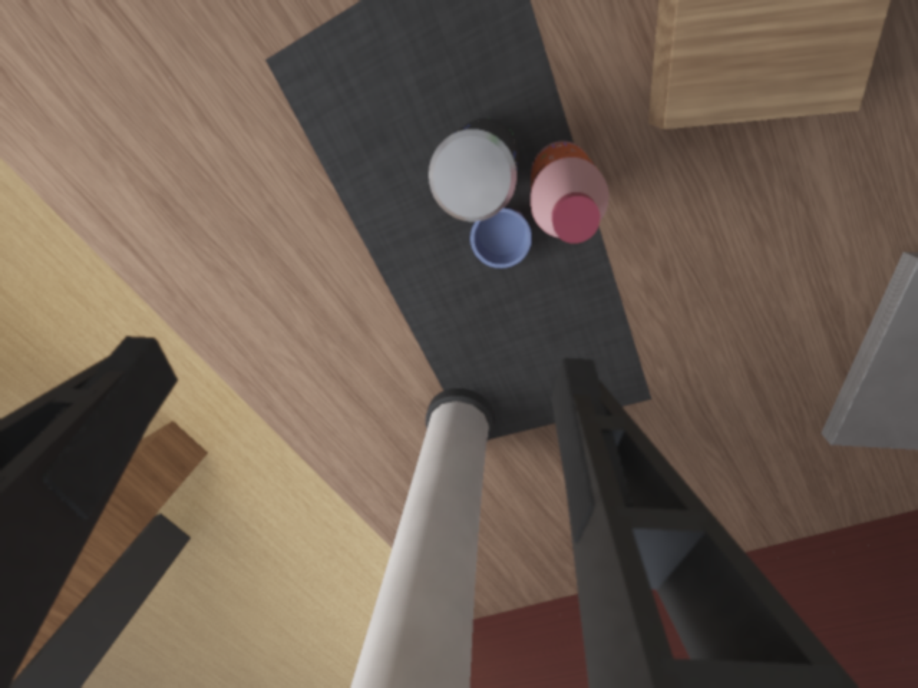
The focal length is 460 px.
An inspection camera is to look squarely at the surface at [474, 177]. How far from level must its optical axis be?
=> 90°
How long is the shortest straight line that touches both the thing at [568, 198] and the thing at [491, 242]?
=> 2.2 centimetres
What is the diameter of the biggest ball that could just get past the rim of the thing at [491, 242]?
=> 5.4 centimetres
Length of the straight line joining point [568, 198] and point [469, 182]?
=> 8.8 centimetres
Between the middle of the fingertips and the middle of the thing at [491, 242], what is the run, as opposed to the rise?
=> 8.3 centimetres
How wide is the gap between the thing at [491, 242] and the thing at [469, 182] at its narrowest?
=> 1.4 centimetres
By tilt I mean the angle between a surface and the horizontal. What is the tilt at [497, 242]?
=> 0°
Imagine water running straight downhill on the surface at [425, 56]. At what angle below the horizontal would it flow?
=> 0°
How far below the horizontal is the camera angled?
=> 59°
